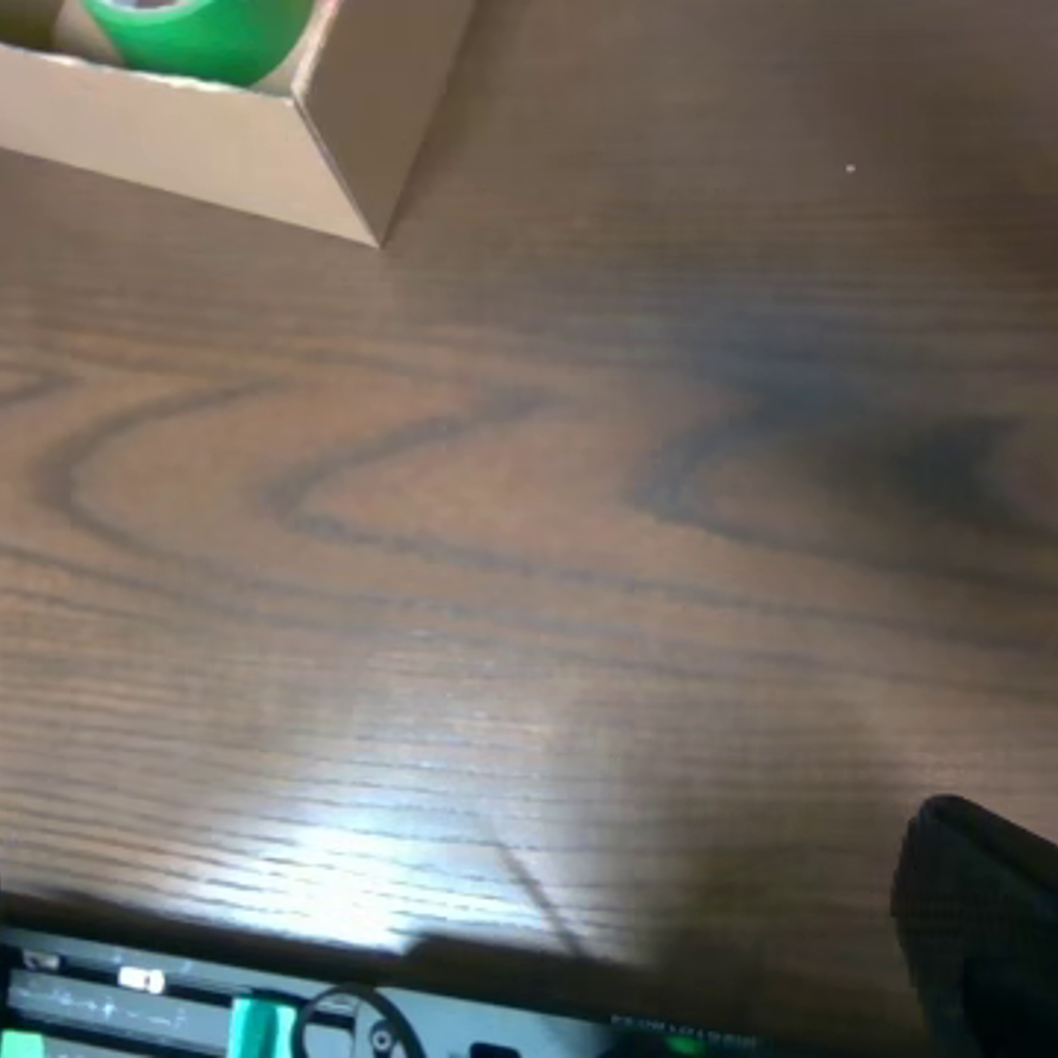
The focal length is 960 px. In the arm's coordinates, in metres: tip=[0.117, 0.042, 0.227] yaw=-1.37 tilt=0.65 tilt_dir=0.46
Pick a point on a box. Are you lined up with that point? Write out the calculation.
Box: at (292, 148)
Going straight down, the gripper lands at: (571, 763)
Offset right in the picture ~ -0.080 m
Offset up in the picture ~ 0.193 m
Picture right, in the arm's axes = (cos(yaw), sin(yaw)) = (cos(-1.37), sin(-1.37)) = (0.199, -0.980)
Picture up, in the arm's axes = (-sin(yaw), cos(yaw)) = (0.980, 0.199)
Move = offset right * picture right + offset up * picture up = -0.080 * (0.199, -0.980) + 0.193 * (0.980, 0.199) = (0.173, 0.117) m
Goal = tip + move = (0.117, 0.042) + (0.173, 0.117) = (0.290, 0.159) m
Distance to move = sqrt(0.173**2 + 0.117**2) = 0.209 m
Lined up (within 0.02 m)? 0.209 >= 0.02, so no
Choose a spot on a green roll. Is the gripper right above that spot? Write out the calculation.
Green roll: at (227, 54)
Going straight down, the gripper lands at: (571, 763)
Offset right in the picture ~ -0.125 m
Offset up in the picture ~ 0.266 m
Picture right, in the arm's axes = (cos(yaw), sin(yaw)) = (cos(-1.37), sin(-1.37)) = (0.199, -0.980)
Picture up, in the arm's axes = (-sin(yaw), cos(yaw)) = (0.980, 0.199)
Move = offset right * picture right + offset up * picture up = -0.125 * (0.199, -0.980) + 0.266 * (0.980, 0.199) = (0.236, 0.175) m
Goal = tip + move = (0.117, 0.042) + (0.236, 0.175) = (0.353, 0.217) m
Distance to move = sqrt(0.236**2 + 0.175**2) = 0.294 m
Lined up (within 0.02 m)? 0.294 >= 0.02, so no
